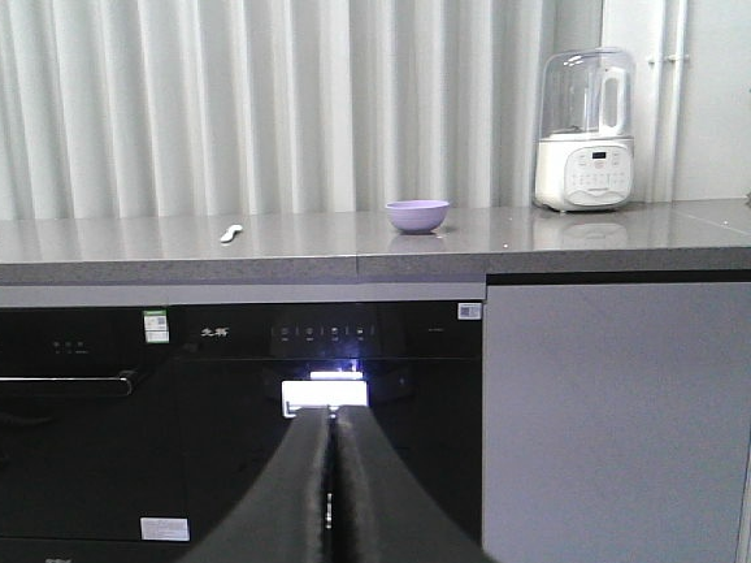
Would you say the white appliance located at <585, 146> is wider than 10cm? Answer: yes
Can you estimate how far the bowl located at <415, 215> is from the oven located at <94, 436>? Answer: ~785mm
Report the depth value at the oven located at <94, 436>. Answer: ~1309mm
